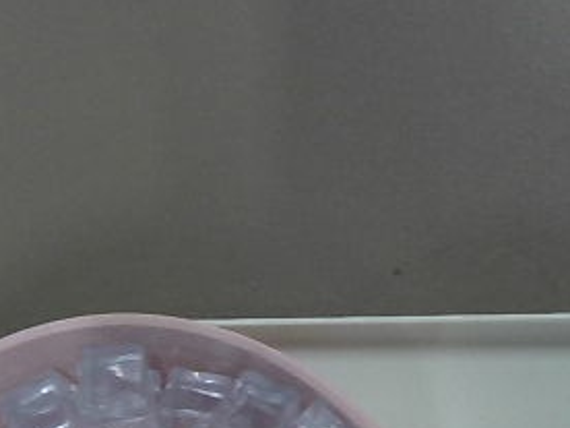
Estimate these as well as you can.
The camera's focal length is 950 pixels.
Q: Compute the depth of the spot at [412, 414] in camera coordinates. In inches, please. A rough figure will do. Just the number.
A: 13
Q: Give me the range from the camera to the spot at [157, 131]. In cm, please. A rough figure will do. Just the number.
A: 39
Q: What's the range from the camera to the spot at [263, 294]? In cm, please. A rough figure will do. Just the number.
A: 36
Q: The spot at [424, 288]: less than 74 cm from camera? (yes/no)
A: Yes.
